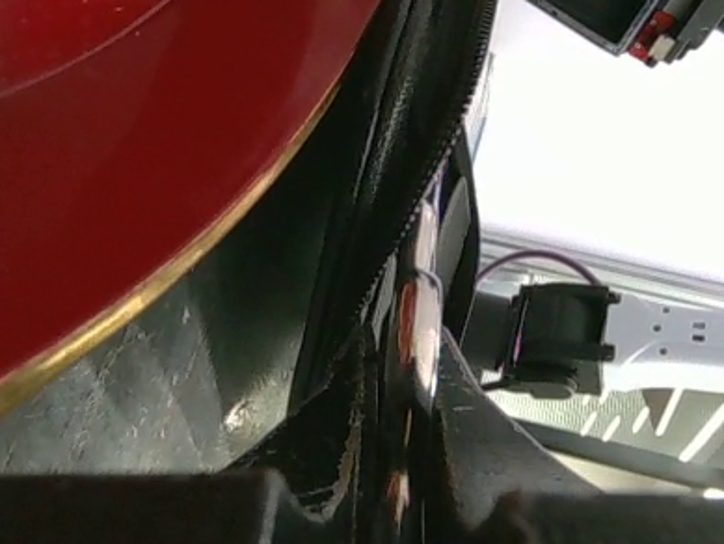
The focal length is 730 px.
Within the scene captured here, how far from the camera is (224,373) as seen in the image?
0.171 meters

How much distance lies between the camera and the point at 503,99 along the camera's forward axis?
791 mm

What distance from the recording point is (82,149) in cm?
7.6

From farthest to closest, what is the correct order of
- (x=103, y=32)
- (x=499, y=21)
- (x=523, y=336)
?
(x=499, y=21)
(x=523, y=336)
(x=103, y=32)

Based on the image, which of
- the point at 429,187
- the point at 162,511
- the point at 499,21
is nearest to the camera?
the point at 162,511

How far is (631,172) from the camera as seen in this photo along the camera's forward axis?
2.630 feet

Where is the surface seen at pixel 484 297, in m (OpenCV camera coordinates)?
(0.100, 0.020, 0.590)

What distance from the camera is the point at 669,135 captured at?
746 millimetres

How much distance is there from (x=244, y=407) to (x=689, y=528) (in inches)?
6.59

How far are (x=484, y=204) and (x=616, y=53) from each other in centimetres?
63.7

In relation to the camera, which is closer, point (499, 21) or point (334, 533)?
point (334, 533)

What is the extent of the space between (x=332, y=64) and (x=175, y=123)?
27 millimetres

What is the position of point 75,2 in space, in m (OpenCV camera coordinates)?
(-0.033, -0.031, 0.085)

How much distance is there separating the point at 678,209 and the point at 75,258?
2.790 feet

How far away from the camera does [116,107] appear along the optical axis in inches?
3.28

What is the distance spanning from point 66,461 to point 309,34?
7.2cm

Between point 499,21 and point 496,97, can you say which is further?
point 496,97

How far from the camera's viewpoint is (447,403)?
0.098 metres

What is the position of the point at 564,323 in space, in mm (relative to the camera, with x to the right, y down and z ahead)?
(157, 39, 556)

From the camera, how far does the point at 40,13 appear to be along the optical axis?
0.261 feet

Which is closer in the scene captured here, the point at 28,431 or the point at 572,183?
the point at 28,431

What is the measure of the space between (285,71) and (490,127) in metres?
0.757

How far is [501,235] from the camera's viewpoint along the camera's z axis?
0.939 meters
